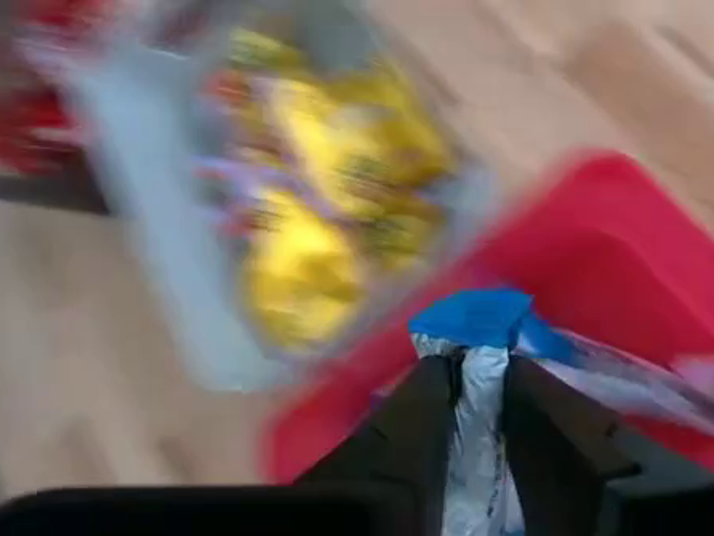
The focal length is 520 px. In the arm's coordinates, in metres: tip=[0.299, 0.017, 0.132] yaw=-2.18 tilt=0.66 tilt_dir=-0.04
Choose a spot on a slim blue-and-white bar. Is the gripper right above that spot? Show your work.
Slim blue-and-white bar: pixel (473, 399)
Where the gripper would land: (481, 375)
Offset right in the picture ≈ 0.001 m
Offset up in the picture ≈ -0.005 m
Picture right, in the arm's axes = (cos(yaw), sin(yaw)) = (cos(-2.18), sin(-2.18)) = (-0.572, -0.820)
Picture up, in the arm's axes = (-sin(yaw), cos(yaw)) = (0.820, -0.572)
Move = offset right × picture right + offset up × picture up = 0.001 × (-0.572, -0.820) + (-0.005) × (0.820, -0.572) = (-0.005, 0.002) m
Target = tip + move = (0.299, 0.017) + (-0.005, 0.002) = (0.294, 0.019) m
Distance to move = √((-0.005)² + 0.002²) = 0.005 m
Lined up (within 0.02 m)? 0.005 < 0.02, so yes
